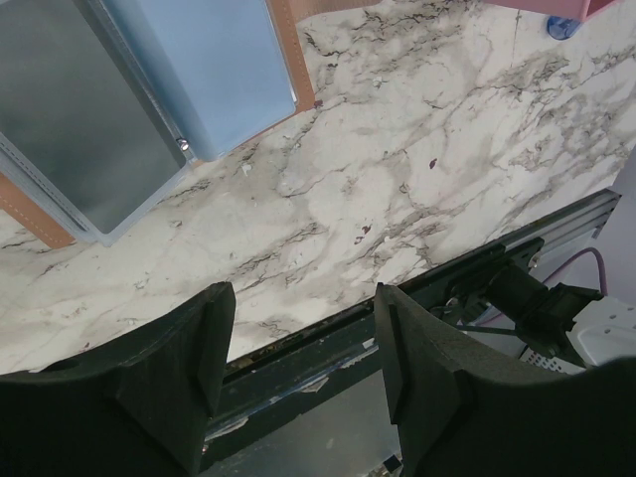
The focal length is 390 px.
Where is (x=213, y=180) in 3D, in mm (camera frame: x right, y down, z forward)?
(-62, -36, 224)

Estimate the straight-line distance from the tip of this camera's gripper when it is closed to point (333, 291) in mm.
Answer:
209

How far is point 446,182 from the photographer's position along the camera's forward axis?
0.358 meters

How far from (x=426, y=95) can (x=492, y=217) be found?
0.221 meters

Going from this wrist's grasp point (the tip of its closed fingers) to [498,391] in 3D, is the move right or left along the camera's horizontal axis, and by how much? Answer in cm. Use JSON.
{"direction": "right", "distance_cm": 3.0}

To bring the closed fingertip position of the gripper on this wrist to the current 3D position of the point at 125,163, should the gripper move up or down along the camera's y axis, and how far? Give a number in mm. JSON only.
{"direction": "up", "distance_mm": 54}

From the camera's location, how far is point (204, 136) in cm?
19.2

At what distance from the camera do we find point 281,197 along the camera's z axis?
0.260 m

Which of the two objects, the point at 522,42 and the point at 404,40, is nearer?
the point at 404,40

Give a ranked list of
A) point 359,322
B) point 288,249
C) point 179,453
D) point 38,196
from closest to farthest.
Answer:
point 179,453
point 38,196
point 288,249
point 359,322

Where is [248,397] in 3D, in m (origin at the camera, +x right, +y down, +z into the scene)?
(-0.071, 0.152, 0.381)

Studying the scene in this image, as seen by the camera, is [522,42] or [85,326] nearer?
[85,326]

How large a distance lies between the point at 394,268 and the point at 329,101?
0.664ft

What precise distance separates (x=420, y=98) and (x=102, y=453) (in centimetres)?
27.9

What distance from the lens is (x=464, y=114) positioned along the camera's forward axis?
318 millimetres

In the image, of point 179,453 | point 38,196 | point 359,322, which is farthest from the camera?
point 359,322

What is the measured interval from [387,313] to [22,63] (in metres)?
0.151

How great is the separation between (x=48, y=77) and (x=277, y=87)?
101mm

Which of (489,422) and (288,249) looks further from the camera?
(288,249)

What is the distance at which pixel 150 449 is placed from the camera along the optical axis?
0.258ft

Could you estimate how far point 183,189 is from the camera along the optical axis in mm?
217

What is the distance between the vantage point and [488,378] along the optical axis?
61 millimetres

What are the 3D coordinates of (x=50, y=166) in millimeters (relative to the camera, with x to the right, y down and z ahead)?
(-104, -30, 148)

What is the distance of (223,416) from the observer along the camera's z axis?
1.220 feet

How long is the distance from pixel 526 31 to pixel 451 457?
33.8 cm

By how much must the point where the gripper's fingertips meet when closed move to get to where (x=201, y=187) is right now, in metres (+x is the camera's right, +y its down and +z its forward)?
(-0.062, -0.051, 0.074)

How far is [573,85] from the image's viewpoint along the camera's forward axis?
1.270 ft
